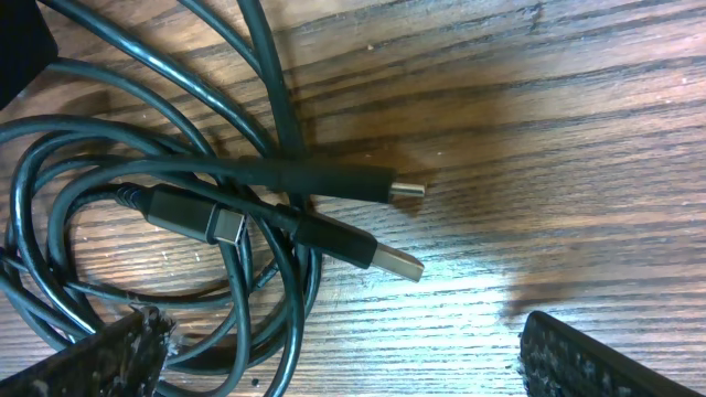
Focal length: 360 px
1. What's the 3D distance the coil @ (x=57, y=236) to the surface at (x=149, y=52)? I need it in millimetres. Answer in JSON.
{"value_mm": 80}
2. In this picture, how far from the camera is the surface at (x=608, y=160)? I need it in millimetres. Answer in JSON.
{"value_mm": 86}
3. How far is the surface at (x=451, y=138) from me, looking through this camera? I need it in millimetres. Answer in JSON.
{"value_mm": 91}
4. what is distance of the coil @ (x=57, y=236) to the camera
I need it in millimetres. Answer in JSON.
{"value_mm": 126}
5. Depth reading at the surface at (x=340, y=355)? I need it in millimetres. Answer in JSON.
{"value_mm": 124}
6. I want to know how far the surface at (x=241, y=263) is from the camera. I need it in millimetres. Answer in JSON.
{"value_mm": 113}
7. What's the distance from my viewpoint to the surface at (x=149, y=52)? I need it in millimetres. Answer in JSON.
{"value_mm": 95}
